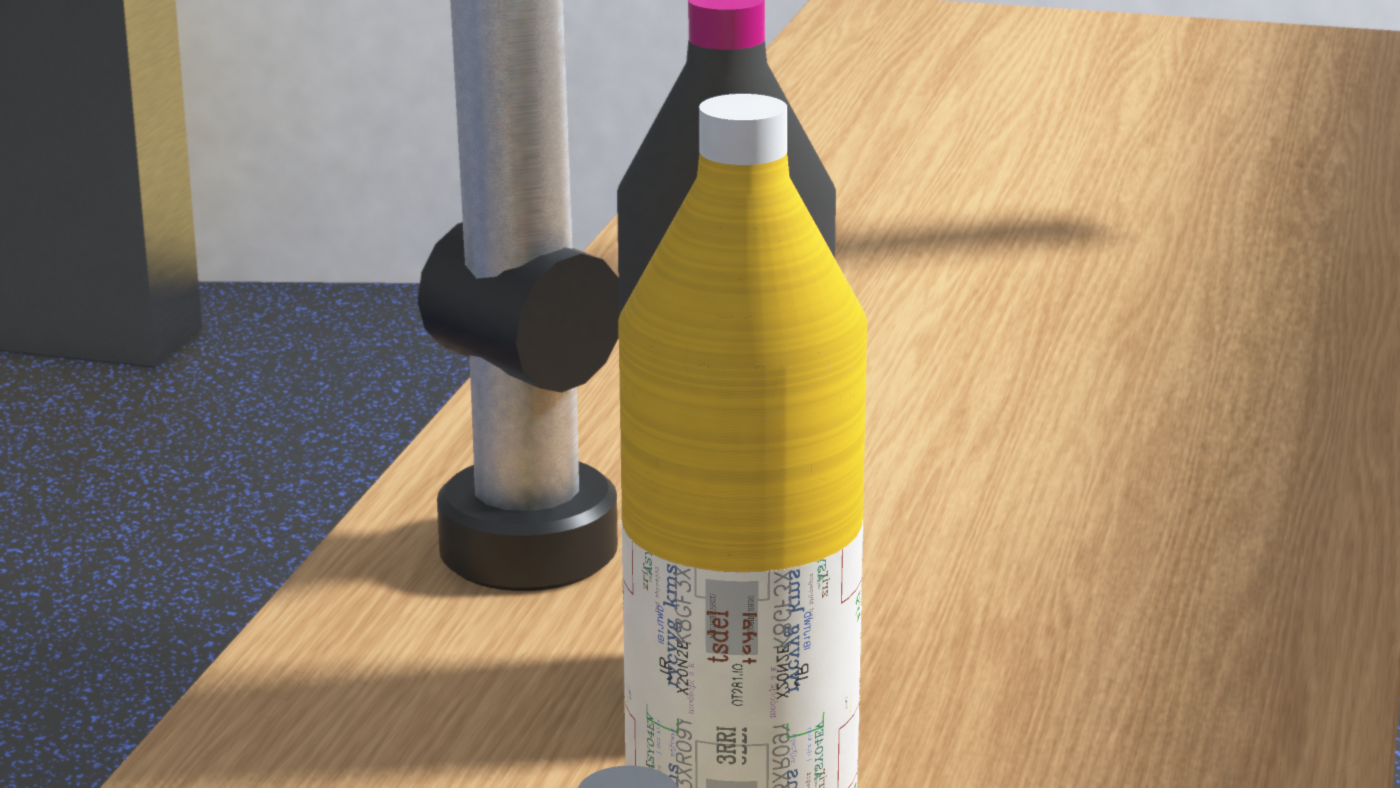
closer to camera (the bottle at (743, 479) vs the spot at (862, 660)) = The bottle at (743, 479).
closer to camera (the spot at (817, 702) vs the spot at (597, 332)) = The spot at (817, 702).
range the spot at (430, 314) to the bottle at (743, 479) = 36 centimetres.
